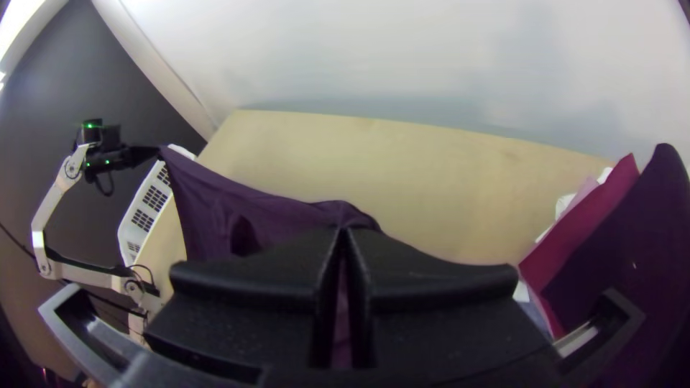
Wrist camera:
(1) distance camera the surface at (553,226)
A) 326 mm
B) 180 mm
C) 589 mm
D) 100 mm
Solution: B
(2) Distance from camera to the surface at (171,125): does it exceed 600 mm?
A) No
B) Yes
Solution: B
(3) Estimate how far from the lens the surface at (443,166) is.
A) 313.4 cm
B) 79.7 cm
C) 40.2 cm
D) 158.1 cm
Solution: C
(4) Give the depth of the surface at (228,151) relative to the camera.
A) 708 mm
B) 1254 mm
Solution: A
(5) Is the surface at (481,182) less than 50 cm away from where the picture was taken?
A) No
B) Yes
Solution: B
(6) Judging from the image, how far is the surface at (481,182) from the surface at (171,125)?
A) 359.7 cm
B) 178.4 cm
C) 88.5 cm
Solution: B
